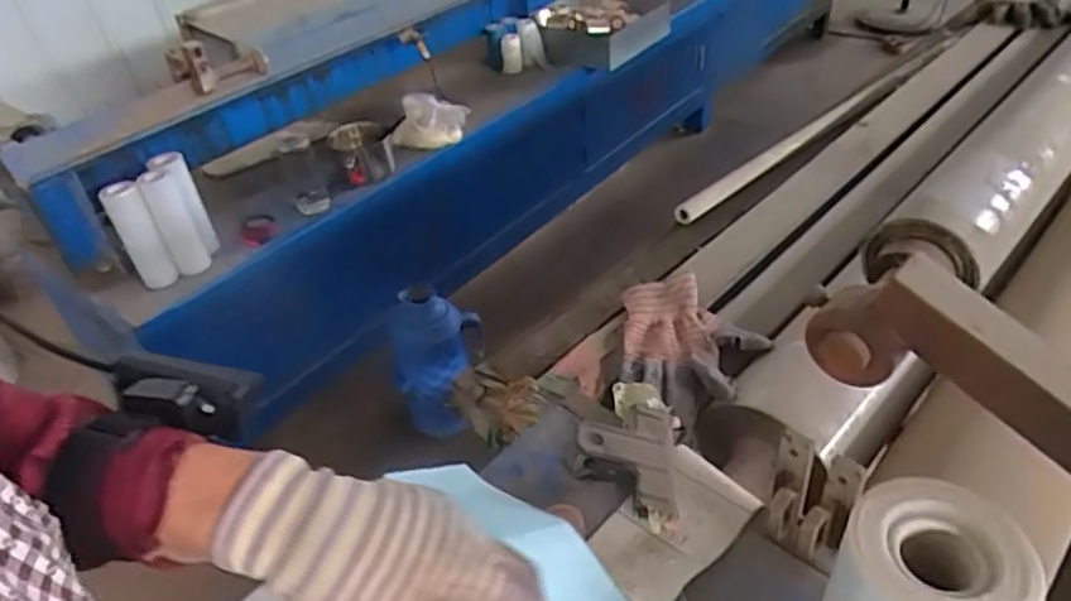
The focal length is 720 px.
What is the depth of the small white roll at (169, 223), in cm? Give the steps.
Edges: (150, 171), (198, 274)
True size ≈ 22.4 cm
Apparent size = √((198 - 150)² + (274 - 171)²) = 114 px
Depth = focal length × true size / apparent size = 720 × 22.4 / 114 = 141.5 cm
